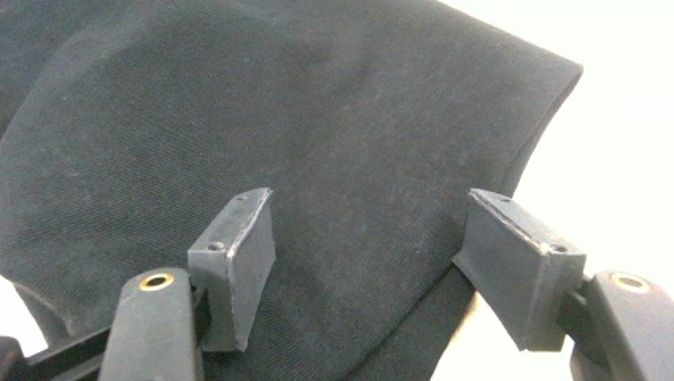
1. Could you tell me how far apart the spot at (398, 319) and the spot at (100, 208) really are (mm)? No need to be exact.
about 113 millimeters
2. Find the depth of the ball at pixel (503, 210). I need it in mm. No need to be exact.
I can't spot any ball.
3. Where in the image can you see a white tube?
I don't see a white tube.
